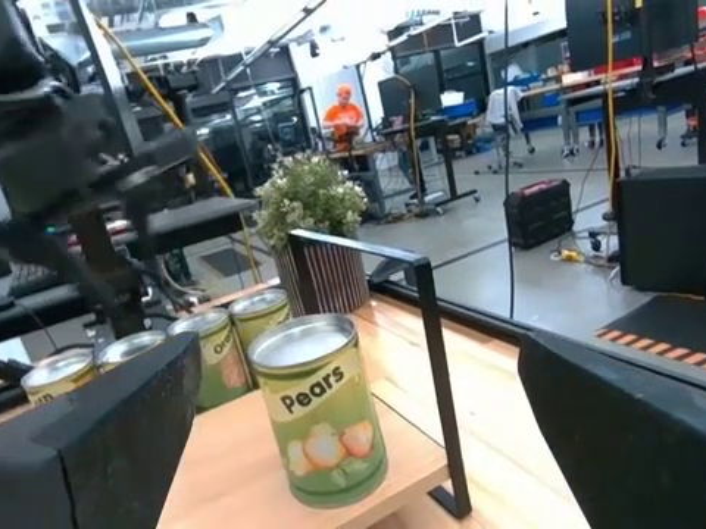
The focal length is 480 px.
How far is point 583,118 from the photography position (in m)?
4.534

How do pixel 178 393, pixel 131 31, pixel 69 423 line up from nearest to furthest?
pixel 69 423
pixel 178 393
pixel 131 31

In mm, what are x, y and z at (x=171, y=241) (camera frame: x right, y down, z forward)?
(-407, -51, 1039)

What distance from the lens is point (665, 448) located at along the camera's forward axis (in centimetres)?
7.0

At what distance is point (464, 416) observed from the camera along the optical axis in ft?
1.375

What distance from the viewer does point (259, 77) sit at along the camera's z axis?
467.9 cm

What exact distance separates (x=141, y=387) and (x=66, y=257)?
288 millimetres

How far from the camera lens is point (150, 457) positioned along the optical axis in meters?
0.078

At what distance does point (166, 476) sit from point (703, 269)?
2.633 metres

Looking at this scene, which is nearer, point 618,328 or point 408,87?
point 618,328

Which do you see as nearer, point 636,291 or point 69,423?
point 69,423

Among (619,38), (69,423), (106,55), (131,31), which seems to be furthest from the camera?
(131,31)

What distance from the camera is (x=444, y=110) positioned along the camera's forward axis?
14.872 ft

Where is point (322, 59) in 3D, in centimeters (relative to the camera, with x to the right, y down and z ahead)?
(-30.7, -203.4, 471.2)

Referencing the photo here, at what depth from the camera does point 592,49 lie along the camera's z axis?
9.018 ft

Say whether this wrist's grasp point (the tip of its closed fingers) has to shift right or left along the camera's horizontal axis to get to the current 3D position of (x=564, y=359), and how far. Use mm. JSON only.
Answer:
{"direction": "right", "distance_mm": 37}

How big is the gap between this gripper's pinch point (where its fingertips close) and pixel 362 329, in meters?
0.545

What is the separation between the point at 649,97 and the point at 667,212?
27.51 inches

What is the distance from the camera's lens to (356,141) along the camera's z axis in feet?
15.270

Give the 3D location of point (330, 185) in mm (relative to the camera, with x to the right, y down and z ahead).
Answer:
(-33, -110, 666)

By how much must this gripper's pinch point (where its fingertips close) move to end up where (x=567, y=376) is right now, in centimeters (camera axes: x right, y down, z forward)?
(3.7, 0.2, -1.8)

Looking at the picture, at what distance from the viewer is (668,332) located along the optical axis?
200.0cm

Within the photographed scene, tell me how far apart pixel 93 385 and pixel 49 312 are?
1004 millimetres

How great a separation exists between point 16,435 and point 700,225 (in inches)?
103.77

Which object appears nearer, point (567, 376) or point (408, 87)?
point (567, 376)

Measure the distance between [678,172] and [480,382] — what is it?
231.2 cm

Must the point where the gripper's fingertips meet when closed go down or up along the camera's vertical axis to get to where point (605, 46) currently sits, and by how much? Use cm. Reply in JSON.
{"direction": "up", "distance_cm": 120.5}
